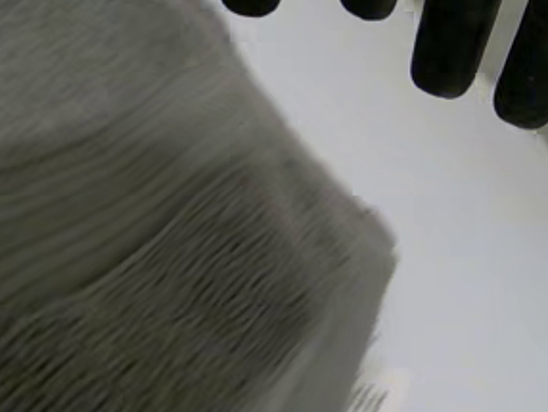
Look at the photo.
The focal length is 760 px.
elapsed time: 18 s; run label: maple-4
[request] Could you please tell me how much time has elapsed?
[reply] The elapsed time is 18 seconds.
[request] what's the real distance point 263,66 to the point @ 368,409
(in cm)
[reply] about 19.0 cm
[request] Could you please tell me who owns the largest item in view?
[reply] I'm afraid I can't tell who owns it from a photo.
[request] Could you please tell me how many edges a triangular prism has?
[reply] A triangular prism has nine edges.
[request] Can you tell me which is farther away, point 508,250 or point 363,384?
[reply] point 508,250
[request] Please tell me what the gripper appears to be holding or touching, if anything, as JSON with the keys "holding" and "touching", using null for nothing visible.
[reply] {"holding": null, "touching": null}
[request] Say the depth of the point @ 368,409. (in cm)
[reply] about 24.5 cm
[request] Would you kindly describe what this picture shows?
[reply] A blurry piece of ribbed grey fabric lies on a white surface, with black finger-like parts, probably the gripper's, along the top right edge.
